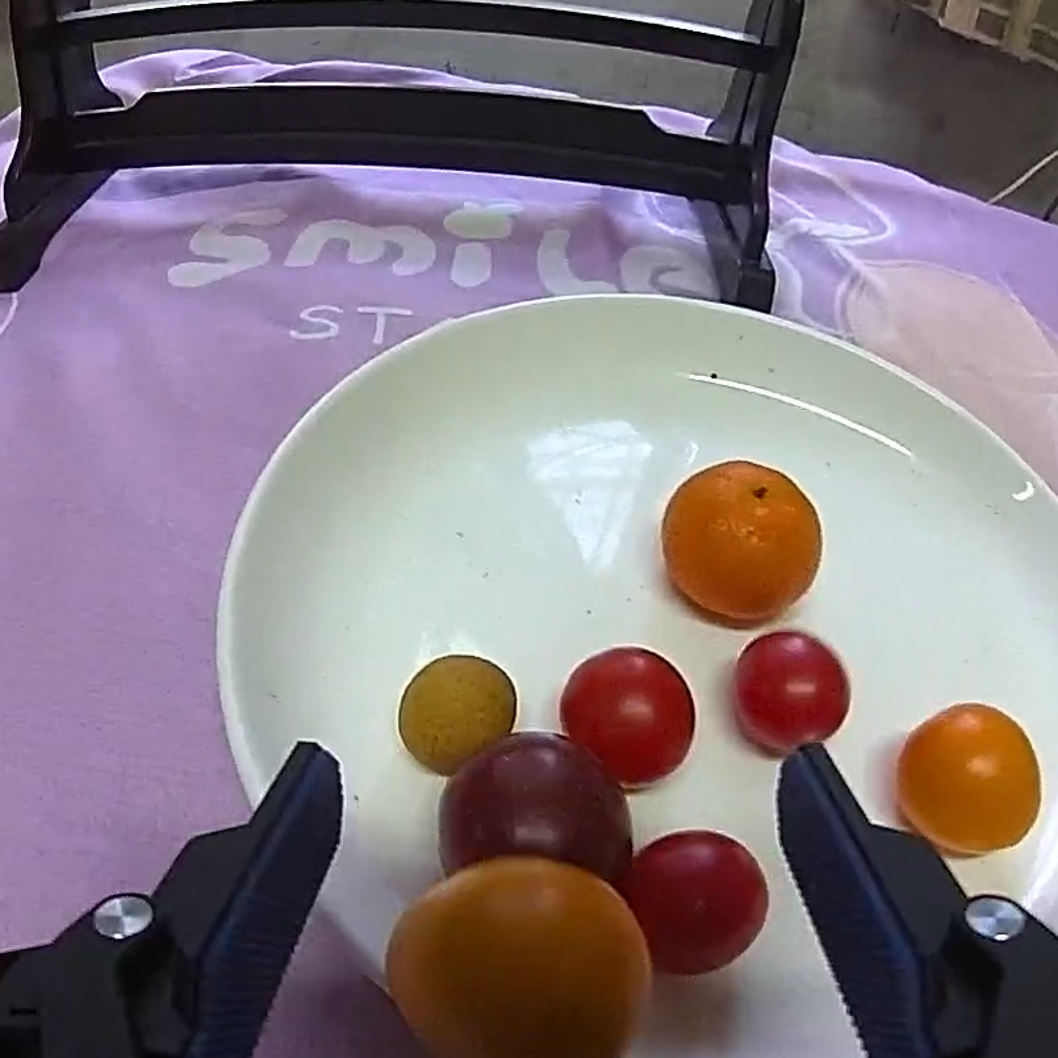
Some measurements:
Scanning the photo bottom row first and moving up, which gets encountered earlier, the yellow-green fruit at (455, 702) or the orange fruit at (740, 525)?

the yellow-green fruit

A bar sliding in from the left side of the image would reach which one last, the orange round tomato at (966, 768) or the yellow-green fruit at (455, 702)?

the orange round tomato

Would someone who claims the orange round tomato at (966, 768) lies right of the image centre be mistaken?

no

Using clock directions with 12 straight ahead, is the orange fruit at (740, 525) nearer 3 o'clock or 9 o'clock for someone in front of the camera facing it?

9 o'clock

Turn the photo upside down with a half-turn. Is the orange fruit at (740, 525) then to the left or right of the yellow-green fruit at (455, 702)?

left

